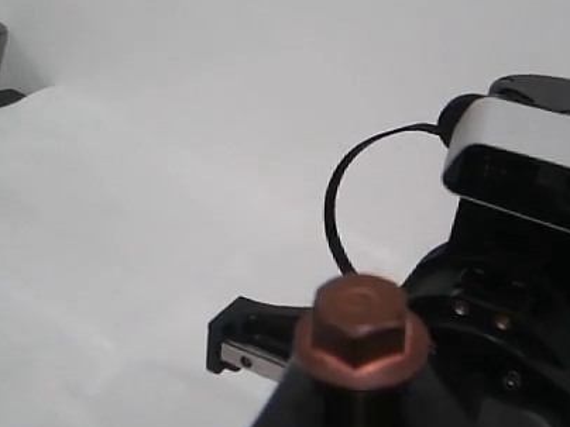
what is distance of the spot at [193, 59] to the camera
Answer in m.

0.798 metres.

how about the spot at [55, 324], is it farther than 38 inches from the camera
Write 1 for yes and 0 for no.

0

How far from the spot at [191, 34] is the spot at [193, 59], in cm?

2.8 centimetres.

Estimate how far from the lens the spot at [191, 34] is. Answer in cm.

78.9 centimetres.

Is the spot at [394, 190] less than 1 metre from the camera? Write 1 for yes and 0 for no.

1

